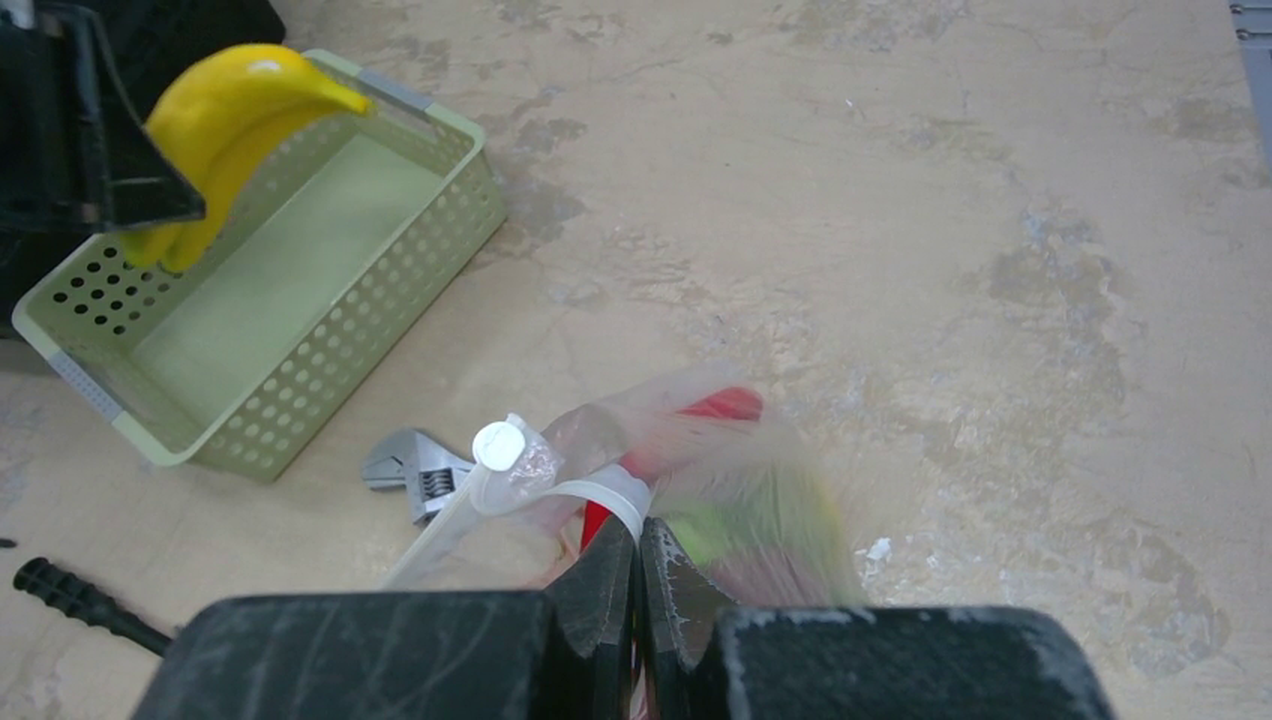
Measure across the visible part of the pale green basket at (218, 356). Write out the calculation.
True span ≈ 29.5 cm
Opposite edges: (113, 425), (428, 99)
Span in the image = √((428 − 113)² + (425 − 99)²) = 453 px
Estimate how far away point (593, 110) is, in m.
0.56
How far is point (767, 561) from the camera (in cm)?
37.4
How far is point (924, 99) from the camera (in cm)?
51.6
